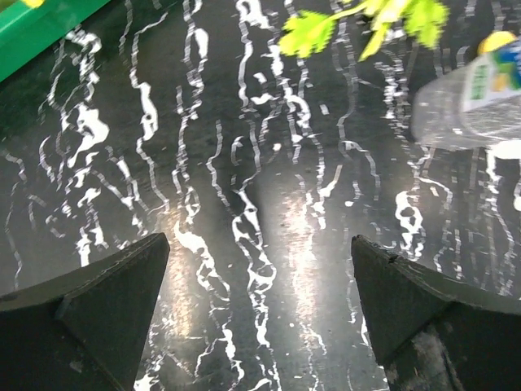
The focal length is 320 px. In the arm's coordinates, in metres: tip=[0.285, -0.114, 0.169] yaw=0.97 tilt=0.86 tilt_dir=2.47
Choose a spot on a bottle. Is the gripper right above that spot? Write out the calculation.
Bottle: pixel (467, 109)
Where the gripper would land: (244, 217)
Offset right in the image ≈ 0.162 m
Offset up in the image ≈ 0.088 m
Image right, in the arm's axes = (cos(yaw), sin(yaw)) = (cos(0.97), sin(0.97)) = (0.565, 0.825)
Image up, in the arm's axes = (-sin(yaw), cos(yaw)) = (-0.825, 0.565)
Move = offset right × image right + offset up × image up = 0.162 × (0.565, 0.825) + 0.088 × (-0.825, 0.565) = (0.019, 0.183) m
Goal = tip + move = (0.285, -0.114) + (0.019, 0.183) = (0.304, 0.069) m
Length of the move = √(0.019² + 0.183²) = 0.184 m
Lined up (within 0.02 m)? 0.184 ≥ 0.02, so no
